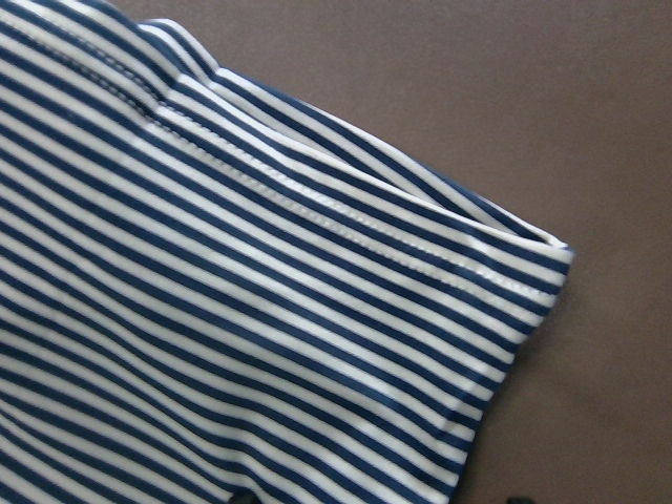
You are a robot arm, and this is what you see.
- the hemmed fabric at (x=261, y=315) camera distance (centimeters): 14.3
- the spot at pixel (x=299, y=40) / the hemmed fabric at (x=261, y=315) distance (centimeters): 8.9
- the spot at pixel (x=461, y=84) to the spot at pixel (x=50, y=327) dist (centimeters): 14.7
- the spot at pixel (x=299, y=40) distance to camera (centimeters): 15.7
- sensor-to-spot at pixel (x=461, y=84) distance (centimeters): 15.4
- straight-line distance the spot at pixel (x=369, y=461) to the spot at pixel (x=504, y=391) (centimeters): 4.5
- the spot at pixel (x=17, y=39) → the spot at pixel (x=56, y=53) length (centimeters): 1.3
- depth of the spot at pixel (x=504, y=391) (centimeters): 14.5
